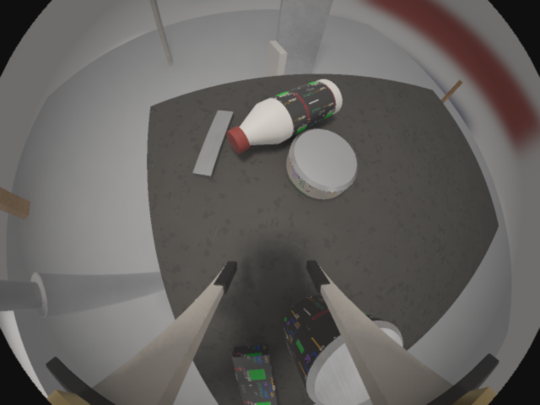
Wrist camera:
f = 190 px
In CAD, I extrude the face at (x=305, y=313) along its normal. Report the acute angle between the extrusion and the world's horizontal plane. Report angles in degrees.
~0°
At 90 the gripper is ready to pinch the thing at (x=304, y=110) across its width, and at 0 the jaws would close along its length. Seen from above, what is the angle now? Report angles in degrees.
~37°
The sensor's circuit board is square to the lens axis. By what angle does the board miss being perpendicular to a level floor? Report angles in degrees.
~72°
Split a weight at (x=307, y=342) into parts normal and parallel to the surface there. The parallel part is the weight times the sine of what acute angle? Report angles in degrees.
~90°
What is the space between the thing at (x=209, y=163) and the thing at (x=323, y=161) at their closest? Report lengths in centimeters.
~8.5 centimetres
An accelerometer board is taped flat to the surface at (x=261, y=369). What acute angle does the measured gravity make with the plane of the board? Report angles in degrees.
~90°
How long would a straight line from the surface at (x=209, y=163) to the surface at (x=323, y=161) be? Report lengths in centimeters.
~13.3 centimetres
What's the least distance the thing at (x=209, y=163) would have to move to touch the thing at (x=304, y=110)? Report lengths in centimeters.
~1.5 centimetres
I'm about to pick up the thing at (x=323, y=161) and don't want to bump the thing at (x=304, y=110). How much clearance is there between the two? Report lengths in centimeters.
~0.6 centimetres
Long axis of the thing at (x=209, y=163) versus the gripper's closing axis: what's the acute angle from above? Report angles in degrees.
~80°
